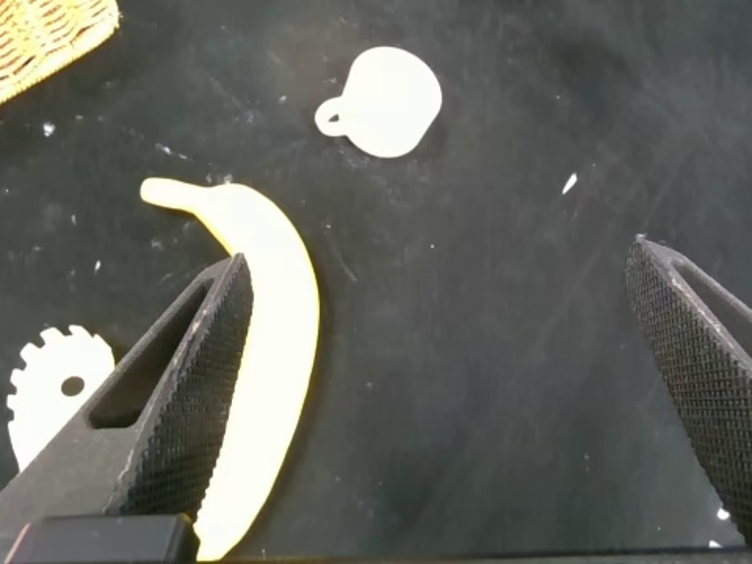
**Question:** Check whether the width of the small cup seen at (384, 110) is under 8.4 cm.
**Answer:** yes

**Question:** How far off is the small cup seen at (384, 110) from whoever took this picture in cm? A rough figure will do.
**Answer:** 28

